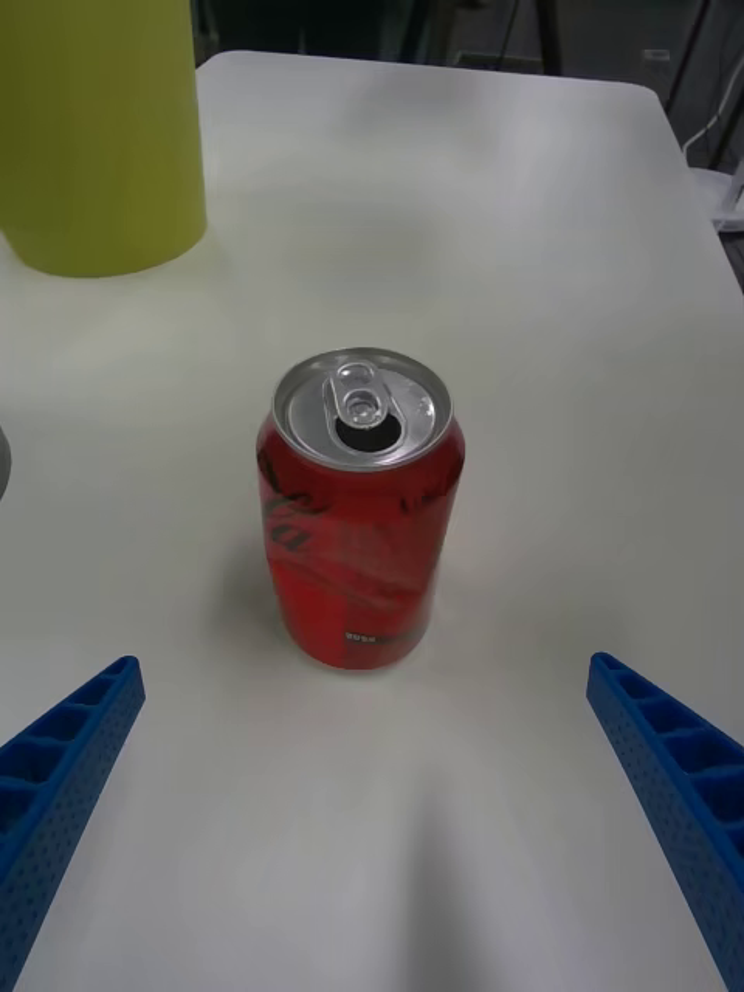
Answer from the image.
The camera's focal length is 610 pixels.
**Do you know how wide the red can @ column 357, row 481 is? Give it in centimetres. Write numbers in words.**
Six centimetres

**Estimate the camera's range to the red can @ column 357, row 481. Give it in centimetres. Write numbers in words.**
Seventeen centimetres

